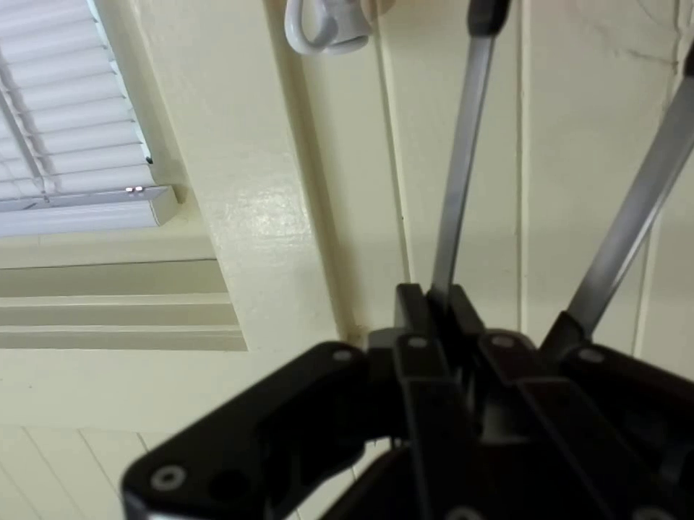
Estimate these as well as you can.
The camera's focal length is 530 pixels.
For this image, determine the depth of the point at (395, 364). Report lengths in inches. 4.8 inches.
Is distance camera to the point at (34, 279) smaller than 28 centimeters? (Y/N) N.
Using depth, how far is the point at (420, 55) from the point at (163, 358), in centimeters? 35.1 centimeters.
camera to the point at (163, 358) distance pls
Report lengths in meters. 0.495 meters.
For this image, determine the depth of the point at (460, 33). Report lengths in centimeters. 32.3 centimeters.
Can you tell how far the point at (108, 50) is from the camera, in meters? 0.447 meters.
